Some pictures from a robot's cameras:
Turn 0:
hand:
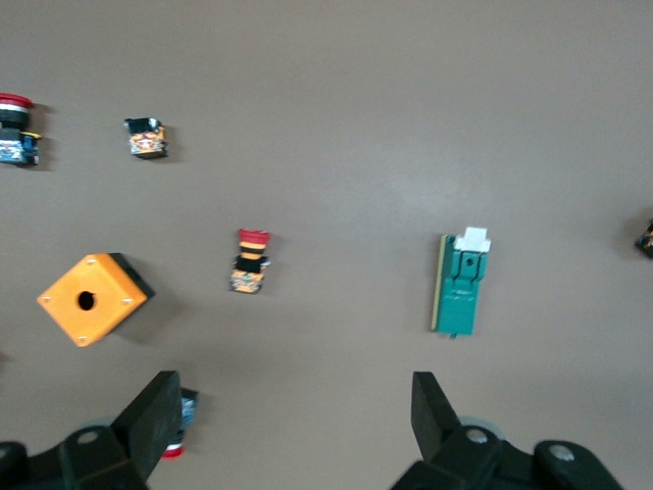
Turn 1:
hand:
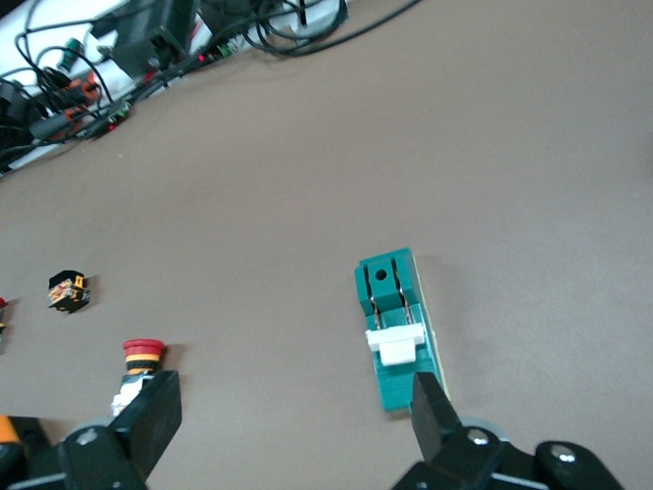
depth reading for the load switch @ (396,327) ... 0.271 m
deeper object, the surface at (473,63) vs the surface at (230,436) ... the surface at (473,63)
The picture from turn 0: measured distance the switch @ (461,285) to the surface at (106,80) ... 0.499 m
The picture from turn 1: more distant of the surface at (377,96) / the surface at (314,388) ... the surface at (377,96)
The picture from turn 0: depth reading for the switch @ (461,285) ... 0.475 m
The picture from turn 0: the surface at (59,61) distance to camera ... 0.479 m
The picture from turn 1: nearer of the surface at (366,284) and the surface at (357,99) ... the surface at (366,284)
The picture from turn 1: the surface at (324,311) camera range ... 0.350 m
